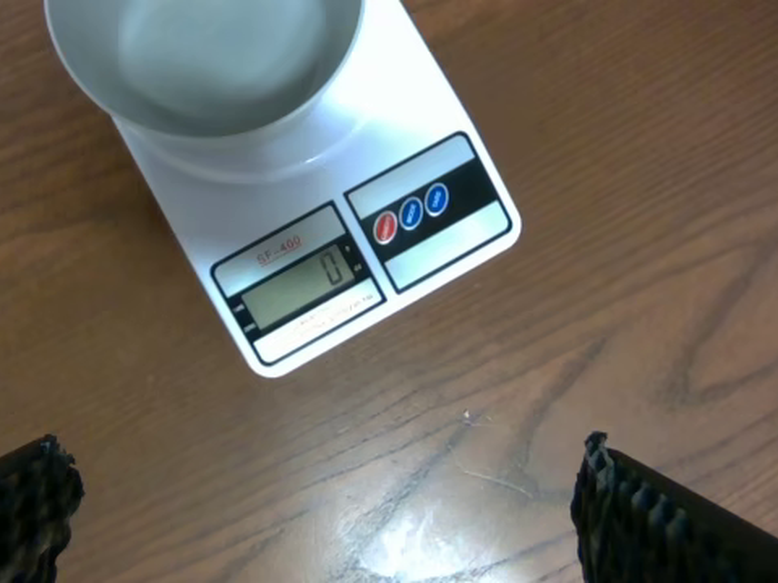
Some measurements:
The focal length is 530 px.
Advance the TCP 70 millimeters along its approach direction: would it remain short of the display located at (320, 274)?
Yes.

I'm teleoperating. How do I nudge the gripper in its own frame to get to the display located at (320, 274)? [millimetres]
It's 4 millimeters to the left, 31 millimeters down and 159 millimeters forward in the gripper's frame.

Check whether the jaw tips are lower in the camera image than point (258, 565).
No.

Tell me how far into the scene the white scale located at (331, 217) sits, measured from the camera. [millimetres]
250 millimeters.

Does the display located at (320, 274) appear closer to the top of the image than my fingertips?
Yes.

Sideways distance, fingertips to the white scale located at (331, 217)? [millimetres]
Right 1 millimeter.

